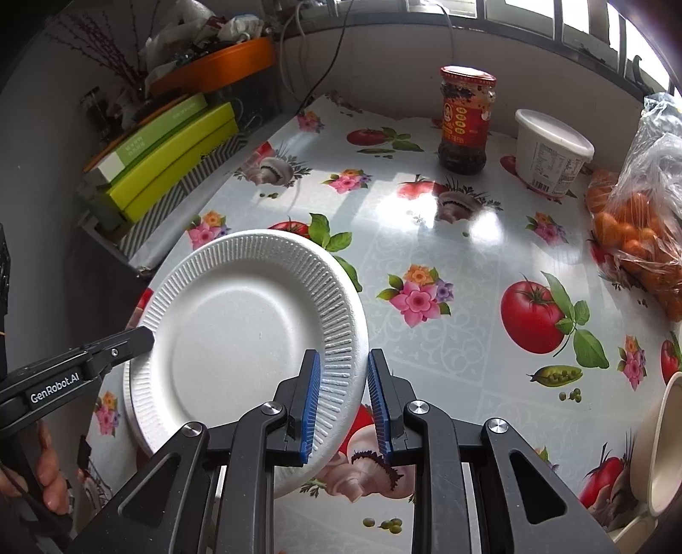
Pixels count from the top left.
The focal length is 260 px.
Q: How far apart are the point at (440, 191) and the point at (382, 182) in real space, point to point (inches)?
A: 2.8
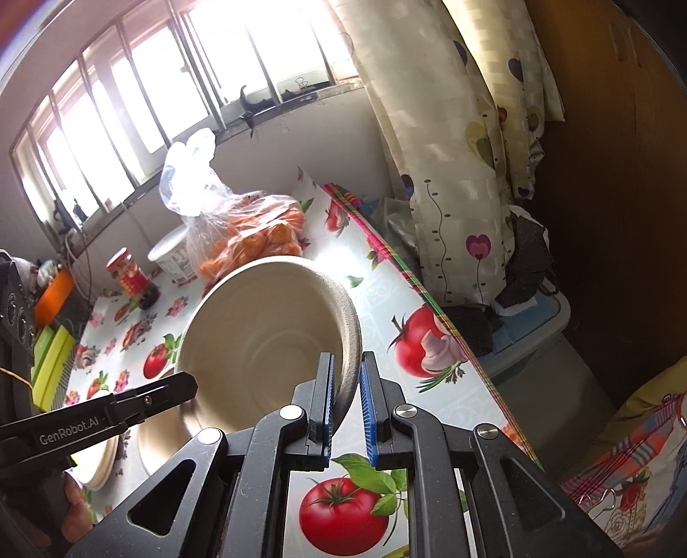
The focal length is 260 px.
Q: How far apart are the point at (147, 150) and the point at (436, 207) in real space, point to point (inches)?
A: 29.0
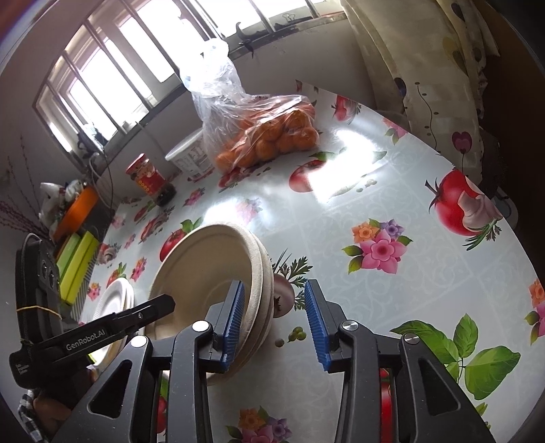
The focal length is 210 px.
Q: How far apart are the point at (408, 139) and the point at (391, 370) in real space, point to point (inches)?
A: 9.0
